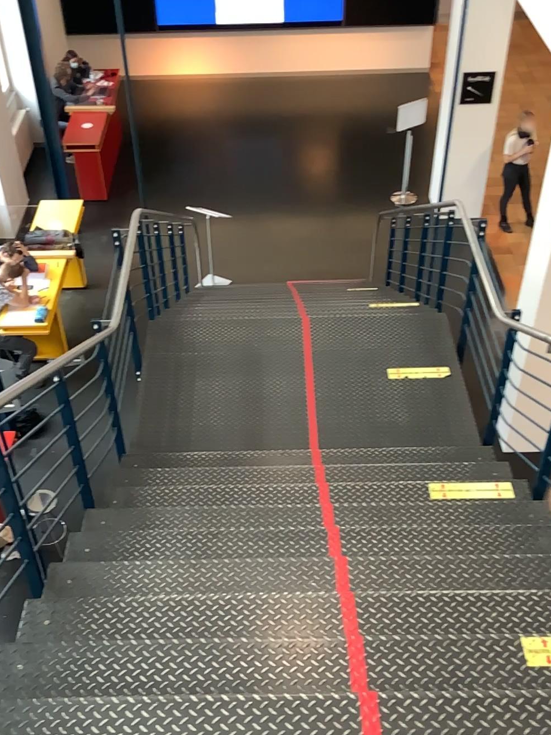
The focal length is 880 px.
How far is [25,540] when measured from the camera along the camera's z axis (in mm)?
3244

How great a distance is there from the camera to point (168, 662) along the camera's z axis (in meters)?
2.69

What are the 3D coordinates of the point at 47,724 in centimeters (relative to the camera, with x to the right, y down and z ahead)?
(-62, 97, 236)

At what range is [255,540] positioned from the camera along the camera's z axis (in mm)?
3758

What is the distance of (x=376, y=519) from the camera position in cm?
400

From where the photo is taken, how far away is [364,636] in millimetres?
2907

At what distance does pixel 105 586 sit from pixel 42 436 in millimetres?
672

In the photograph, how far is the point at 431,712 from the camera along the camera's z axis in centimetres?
242

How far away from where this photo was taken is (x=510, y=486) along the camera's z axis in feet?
14.2

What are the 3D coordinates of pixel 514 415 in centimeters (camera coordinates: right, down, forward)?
(126, 25, 465)

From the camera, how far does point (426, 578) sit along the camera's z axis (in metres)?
3.31

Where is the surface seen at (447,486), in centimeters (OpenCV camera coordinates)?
(85, 59, 436)

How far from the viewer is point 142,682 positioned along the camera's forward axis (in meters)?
2.57
